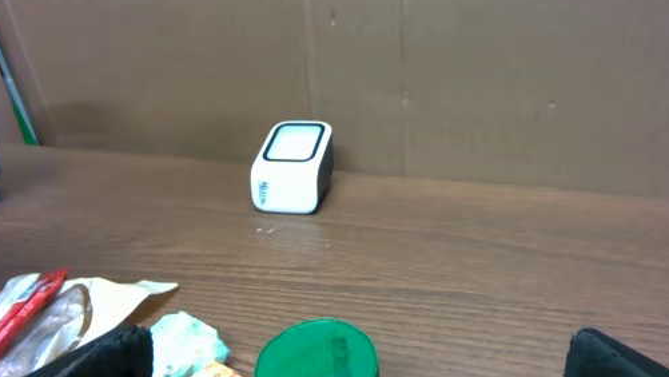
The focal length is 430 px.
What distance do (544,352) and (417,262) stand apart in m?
0.15

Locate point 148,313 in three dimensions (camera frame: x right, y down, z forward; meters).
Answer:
(-0.170, 0.115, 0.408)

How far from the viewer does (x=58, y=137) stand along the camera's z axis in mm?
968

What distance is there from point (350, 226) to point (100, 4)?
24.04 inches

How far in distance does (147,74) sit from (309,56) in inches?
12.96

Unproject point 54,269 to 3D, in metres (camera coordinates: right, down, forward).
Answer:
(-0.306, 0.089, 0.491)

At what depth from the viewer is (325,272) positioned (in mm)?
443

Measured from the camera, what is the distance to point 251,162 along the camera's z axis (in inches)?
30.07

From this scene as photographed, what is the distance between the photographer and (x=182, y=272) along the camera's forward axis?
1.530 feet

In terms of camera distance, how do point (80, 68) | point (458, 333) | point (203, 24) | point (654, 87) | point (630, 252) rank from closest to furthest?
point (458, 333), point (630, 252), point (654, 87), point (203, 24), point (80, 68)

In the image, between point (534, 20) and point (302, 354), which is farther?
point (534, 20)

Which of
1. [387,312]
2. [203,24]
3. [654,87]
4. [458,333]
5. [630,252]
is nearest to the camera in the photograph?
[458,333]

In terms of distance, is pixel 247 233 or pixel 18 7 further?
pixel 18 7

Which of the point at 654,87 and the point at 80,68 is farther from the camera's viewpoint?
the point at 80,68

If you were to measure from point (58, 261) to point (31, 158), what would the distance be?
482 mm

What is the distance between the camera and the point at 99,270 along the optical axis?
1.586ft

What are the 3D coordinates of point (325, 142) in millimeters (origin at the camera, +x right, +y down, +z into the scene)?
(-11, -61, 580)

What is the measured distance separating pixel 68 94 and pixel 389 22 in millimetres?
687

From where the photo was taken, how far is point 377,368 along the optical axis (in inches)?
8.79

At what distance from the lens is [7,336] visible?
336 mm

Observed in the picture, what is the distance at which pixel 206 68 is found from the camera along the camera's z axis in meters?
0.73

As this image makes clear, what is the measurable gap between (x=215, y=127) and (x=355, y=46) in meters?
0.30

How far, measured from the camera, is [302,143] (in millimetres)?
584
